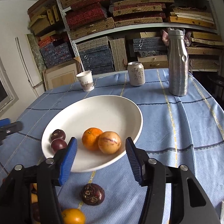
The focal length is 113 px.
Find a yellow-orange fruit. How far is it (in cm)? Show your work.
Position in the image: (109, 142)
Edges: (97, 143), (121, 143)
Size in pixels = 121 - 97 = 24 px
True size ≈ 4.3 cm
Depth = focal length · true size / size in pixels = 113 · 4.3 / 24 = 20.2 cm
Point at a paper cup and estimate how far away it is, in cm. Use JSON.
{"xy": [85, 81], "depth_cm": 48.0}
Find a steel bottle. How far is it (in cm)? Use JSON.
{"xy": [178, 63], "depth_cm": 25.6}
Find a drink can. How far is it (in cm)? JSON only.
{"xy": [136, 73], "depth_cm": 39.5}
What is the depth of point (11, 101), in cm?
111.0
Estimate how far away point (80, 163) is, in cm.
20.5
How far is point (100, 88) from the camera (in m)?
0.502
